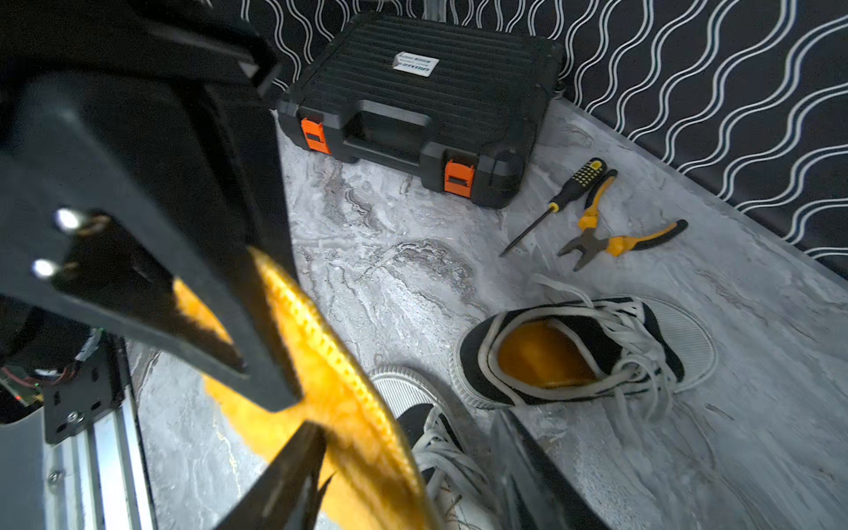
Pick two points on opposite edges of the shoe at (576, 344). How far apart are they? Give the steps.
Actual size ~ 23.4 cm
Edges: (461, 339), (715, 352)
Size in the image = sqrt((715 - 461)**2 + (352 - 339)**2) = 254 px
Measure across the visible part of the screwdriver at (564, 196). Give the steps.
Actual size ~ 18.6 cm
Edges: (501, 256), (603, 160)
Size in the image = sqrt((603 - 501)**2 + (256 - 160)**2) = 140 px
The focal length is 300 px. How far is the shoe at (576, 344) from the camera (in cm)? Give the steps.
Depth = focal length * actual size / size in the image = 300 * 23.4 / 254 = 27.6 cm
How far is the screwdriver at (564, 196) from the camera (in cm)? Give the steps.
Depth = focal length * actual size / size in the image = 300 * 18.6 / 140 = 39.9 cm
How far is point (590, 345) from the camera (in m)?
0.268
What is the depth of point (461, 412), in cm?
30.0
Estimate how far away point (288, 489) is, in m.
0.065
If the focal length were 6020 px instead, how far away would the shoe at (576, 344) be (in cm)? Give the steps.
Depth = focal length * actual size / size in the image = 6020 * 23.4 / 254 = 554.6 cm
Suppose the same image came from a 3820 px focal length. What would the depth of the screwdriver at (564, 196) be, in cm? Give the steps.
Depth = focal length * actual size / size in the image = 3820 * 18.6 / 140 = 507.5 cm
